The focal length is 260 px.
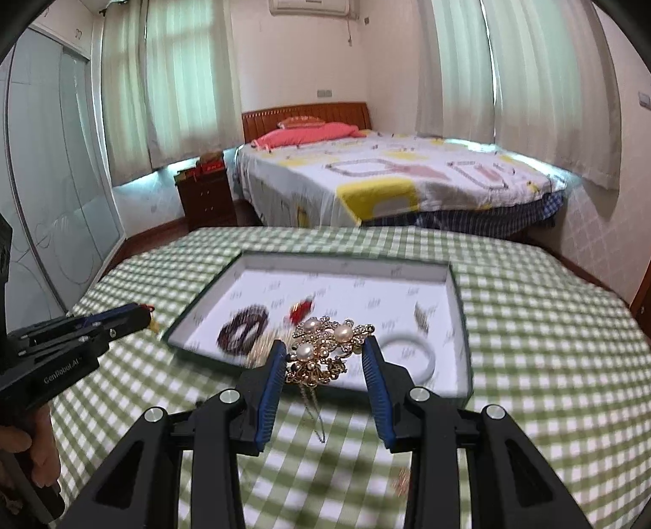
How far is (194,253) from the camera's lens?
0.518 meters

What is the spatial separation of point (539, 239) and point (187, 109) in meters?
2.924

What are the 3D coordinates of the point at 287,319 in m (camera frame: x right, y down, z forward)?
(-0.048, 0.068, 0.316)

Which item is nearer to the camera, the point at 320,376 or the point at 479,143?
the point at 320,376

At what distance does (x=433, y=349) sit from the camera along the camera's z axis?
0.796 feet

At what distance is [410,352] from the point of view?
0.830 feet

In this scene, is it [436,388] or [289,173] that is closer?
[436,388]

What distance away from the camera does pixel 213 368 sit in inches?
9.68

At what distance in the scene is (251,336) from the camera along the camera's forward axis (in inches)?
11.34

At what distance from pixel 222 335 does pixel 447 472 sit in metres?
0.291

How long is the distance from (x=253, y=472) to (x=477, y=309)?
31.5 centimetres

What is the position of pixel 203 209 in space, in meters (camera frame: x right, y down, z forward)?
(-1.040, -0.486, 2.027)

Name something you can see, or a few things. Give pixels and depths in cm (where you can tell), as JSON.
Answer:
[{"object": "shallow white-lined tray", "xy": [454, 314], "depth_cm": 27.5}, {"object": "white bangle", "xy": [416, 356]}, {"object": "red-gold charm", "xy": [301, 310], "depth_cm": 31.6}, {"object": "gold pearl brooch", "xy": [326, 347], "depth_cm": 12.8}, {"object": "dark bead bracelet", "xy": [241, 328]}]

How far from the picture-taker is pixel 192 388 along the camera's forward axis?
232 mm

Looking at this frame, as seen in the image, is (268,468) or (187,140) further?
(187,140)

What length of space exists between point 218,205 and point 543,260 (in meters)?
2.213

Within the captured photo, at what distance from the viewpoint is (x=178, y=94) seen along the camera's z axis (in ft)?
5.566

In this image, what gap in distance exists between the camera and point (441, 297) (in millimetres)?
321
